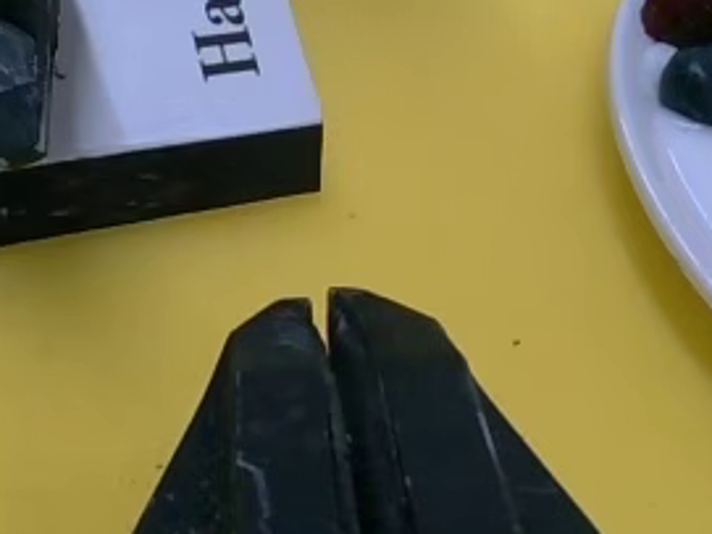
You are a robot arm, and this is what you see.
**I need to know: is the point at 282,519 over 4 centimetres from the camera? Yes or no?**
Yes

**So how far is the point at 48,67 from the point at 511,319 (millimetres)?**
74 millimetres

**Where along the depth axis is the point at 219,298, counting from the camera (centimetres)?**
13.6 centimetres

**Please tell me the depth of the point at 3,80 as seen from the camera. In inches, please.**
4.3 inches

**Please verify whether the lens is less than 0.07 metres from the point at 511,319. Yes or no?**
No

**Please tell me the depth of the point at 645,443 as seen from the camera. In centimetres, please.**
14.5 centimetres

